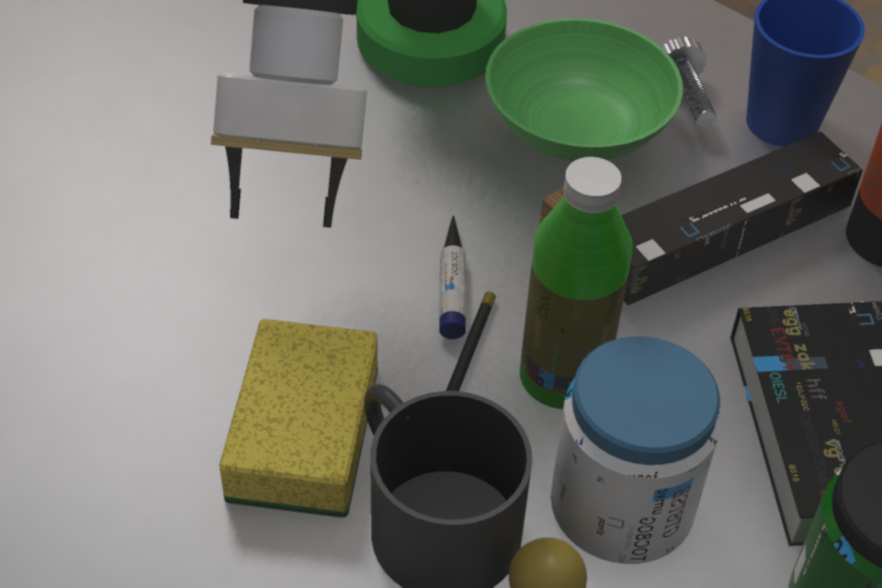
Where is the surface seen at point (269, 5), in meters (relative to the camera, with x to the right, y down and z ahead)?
(-0.098, -0.165, 0.835)

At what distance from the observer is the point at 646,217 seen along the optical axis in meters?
0.955

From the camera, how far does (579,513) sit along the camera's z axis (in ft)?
2.629

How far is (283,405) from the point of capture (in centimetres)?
84.5

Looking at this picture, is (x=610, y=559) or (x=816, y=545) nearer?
(x=816, y=545)

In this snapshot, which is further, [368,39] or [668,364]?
[368,39]

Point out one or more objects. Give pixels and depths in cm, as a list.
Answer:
- pen (471, 342): 91.8 cm
- bowl (582, 87): 108.7 cm

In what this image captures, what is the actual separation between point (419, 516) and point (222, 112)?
0.268m

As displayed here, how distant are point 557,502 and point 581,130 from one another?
1.100 feet

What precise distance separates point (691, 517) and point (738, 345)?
0.508 ft

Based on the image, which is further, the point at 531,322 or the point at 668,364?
the point at 531,322

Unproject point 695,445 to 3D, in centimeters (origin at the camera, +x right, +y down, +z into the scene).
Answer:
(13.1, 7.8, 74.9)

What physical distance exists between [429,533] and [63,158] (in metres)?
0.437

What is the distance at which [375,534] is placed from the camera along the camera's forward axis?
0.805 meters

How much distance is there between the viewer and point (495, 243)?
38.80 inches

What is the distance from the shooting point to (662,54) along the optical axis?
1.054 metres

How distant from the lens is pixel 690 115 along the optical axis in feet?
3.537

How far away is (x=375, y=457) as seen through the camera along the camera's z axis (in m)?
0.773
